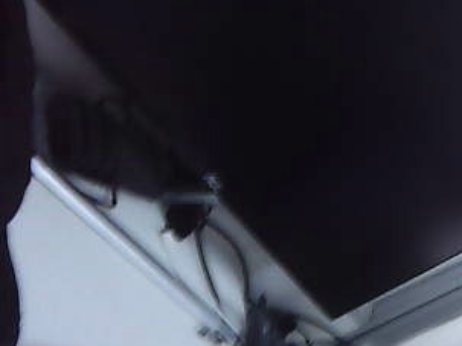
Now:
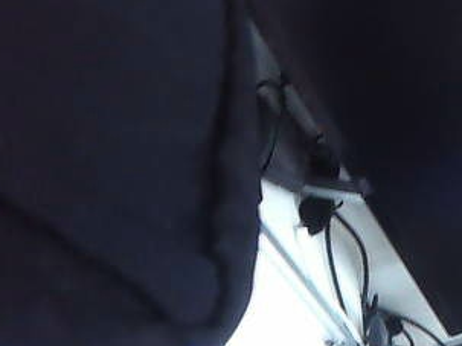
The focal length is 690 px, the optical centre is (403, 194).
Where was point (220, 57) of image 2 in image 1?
out of view
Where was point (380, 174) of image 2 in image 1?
[227, 169]
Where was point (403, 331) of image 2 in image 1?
[297, 329]
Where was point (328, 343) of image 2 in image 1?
[201, 333]
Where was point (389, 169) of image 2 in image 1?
[234, 164]
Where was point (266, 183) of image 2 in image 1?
[123, 192]
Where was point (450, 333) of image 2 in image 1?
[332, 316]
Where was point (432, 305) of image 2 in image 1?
[309, 292]
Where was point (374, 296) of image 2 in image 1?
[260, 296]
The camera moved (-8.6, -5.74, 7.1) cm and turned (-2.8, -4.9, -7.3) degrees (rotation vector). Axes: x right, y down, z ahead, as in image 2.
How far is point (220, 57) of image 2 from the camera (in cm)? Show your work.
In image 1: out of view, so can't triangulate
Depth by eye ≈ 28.1 cm
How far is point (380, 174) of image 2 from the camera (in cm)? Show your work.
In image 1: (227, 169)
Lens distortion: small
Corrected for the turn = (227, 169) rotated by (2.8, 4.9, 7.3) degrees = (295, 118)
Shift in x = 295 − 380 = -85 px
Pixels from centre = 295 − 403 = -108 px
Depth = (focal length × move right − pixels from centre × move ahead) ÷ shift = (690 × (-8.6) − (-108) × 7.1) ÷ (-85) = (-5934 − (-766.8)) ÷ (-85) = -5167.2 ÷ (-85) = 60.8 cm
